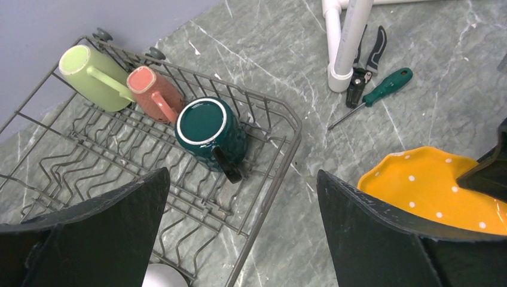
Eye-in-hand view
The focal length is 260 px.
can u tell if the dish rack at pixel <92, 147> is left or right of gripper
left

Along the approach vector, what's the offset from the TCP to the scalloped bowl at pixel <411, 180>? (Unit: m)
0.096

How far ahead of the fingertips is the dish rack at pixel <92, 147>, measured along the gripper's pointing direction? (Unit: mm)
211

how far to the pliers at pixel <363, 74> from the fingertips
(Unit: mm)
370

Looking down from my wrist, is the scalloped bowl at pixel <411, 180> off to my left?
No.

